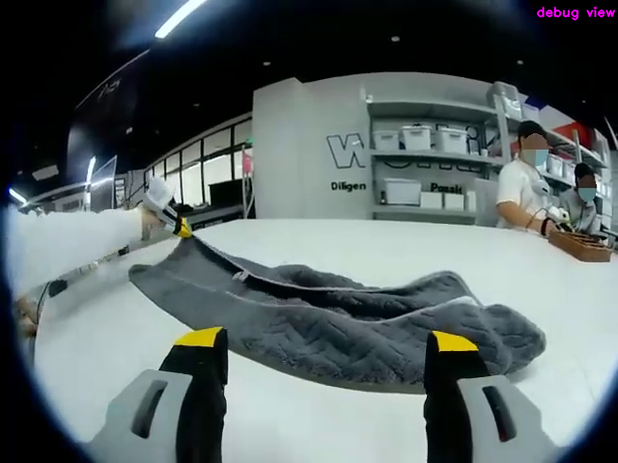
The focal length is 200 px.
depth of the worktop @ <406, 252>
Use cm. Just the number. 47.8
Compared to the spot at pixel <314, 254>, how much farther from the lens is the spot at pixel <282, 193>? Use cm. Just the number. 227.5
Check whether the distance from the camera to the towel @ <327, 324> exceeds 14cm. yes
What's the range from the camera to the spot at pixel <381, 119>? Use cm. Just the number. 215.0
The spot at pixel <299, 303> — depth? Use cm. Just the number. 26.4
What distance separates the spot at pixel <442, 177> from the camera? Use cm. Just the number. 214.0
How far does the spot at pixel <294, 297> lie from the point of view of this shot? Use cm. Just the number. 28.3
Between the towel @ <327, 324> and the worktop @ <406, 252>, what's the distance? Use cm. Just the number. 34.7
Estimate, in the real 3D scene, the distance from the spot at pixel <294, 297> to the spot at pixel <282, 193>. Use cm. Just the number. 264.3
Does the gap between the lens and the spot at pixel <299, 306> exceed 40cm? no
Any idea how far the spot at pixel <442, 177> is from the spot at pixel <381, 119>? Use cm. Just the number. 104.9
